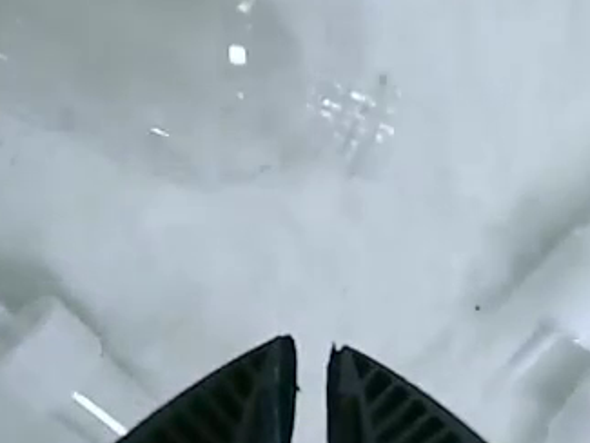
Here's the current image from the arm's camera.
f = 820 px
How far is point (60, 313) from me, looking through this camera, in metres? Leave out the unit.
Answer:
0.192
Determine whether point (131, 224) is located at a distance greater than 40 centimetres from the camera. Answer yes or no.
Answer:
No
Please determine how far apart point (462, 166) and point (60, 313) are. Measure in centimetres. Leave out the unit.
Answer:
9.7
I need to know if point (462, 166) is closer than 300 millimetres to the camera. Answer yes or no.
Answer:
Yes
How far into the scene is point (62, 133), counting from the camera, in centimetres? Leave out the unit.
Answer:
18.2
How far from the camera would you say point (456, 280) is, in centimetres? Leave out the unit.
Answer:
18.4
